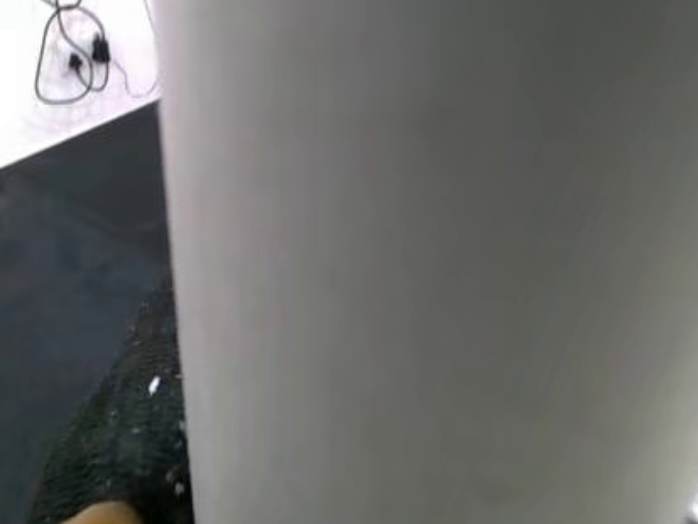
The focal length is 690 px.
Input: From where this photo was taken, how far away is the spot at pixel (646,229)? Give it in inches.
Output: ~2.1 in
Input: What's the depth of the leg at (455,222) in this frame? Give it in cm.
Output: ~5.3 cm
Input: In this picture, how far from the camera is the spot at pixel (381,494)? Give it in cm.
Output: ~6.6 cm
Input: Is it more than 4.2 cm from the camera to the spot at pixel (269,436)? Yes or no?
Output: yes
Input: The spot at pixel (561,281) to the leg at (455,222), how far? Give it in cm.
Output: ~0.9 cm
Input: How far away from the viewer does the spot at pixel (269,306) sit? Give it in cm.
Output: ~6.0 cm
